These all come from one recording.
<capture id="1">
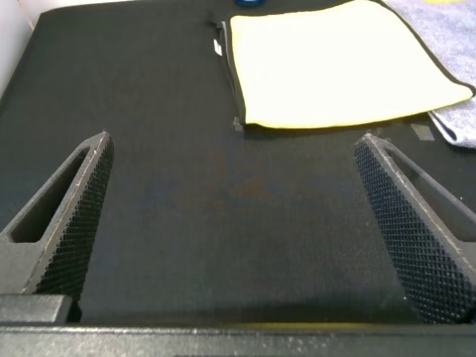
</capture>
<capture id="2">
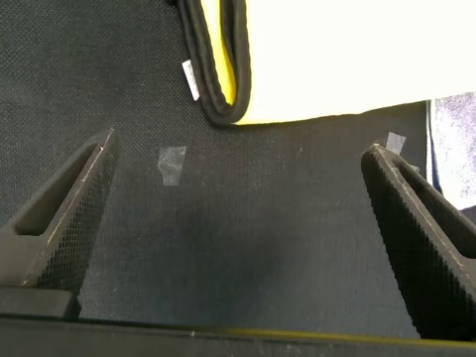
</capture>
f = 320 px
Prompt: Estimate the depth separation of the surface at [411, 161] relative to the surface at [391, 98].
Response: 6.8cm

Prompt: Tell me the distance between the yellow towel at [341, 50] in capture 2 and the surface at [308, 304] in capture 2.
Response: 19.9cm

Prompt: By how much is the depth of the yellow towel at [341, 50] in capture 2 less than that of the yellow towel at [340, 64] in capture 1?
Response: 27.8cm

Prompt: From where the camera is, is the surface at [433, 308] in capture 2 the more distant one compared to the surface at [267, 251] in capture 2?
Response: no

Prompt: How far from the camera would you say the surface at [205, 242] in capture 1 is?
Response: 33.1cm

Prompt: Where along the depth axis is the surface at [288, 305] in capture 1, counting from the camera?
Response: 29.8cm

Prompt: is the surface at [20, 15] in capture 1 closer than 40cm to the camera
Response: no

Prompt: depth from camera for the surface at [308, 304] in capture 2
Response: 27.4cm

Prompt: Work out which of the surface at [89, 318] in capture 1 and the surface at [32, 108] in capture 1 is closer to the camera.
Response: the surface at [89, 318] in capture 1

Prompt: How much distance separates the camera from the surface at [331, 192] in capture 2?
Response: 27.6cm

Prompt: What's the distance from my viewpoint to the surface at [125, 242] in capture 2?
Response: 20.0cm

